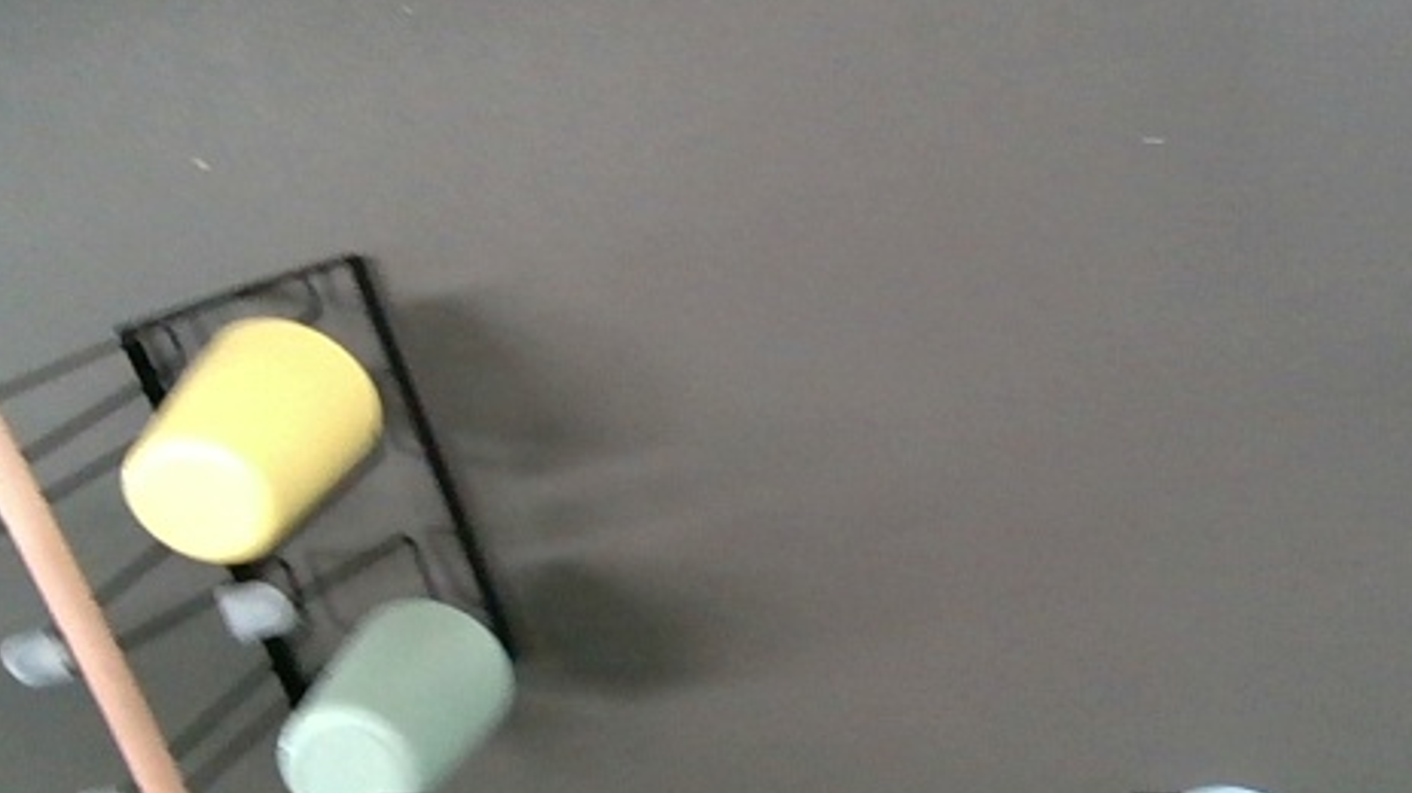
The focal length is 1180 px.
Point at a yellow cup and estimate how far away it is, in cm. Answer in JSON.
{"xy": [269, 419], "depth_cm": 46.6}
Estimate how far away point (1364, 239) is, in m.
0.524
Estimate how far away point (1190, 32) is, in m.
0.501
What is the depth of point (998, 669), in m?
0.610
